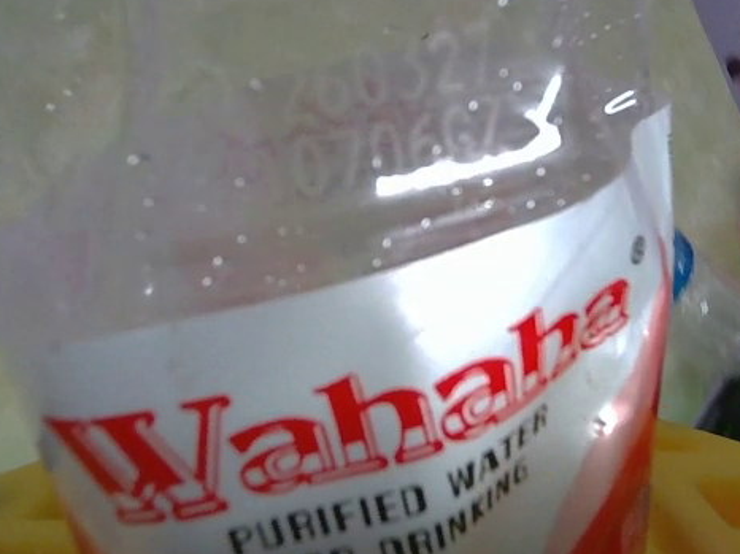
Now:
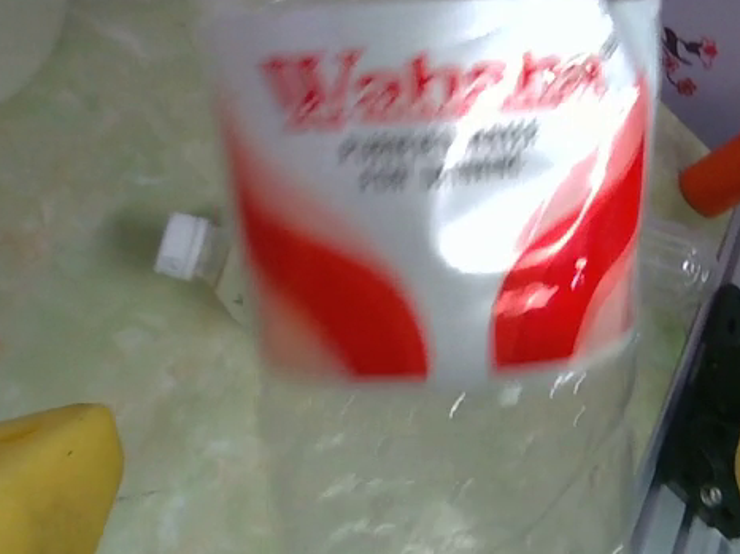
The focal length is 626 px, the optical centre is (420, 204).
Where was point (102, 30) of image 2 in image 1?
out of view
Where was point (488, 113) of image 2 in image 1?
moved
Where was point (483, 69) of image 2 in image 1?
moved
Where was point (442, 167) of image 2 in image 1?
moved
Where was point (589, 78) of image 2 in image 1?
moved
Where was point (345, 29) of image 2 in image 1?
moved
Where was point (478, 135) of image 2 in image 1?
moved
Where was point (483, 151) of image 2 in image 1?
moved
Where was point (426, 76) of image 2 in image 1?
moved
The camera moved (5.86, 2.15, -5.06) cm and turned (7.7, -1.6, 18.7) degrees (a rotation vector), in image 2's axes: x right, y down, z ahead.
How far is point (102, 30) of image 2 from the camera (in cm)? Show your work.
Same point in image 1: out of view, so can't triangulate
Depth ≈ 36.8 cm
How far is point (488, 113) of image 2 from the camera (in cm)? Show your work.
Same point in image 1: it moved, so can't triangulate
Depth ≈ 7.1 cm
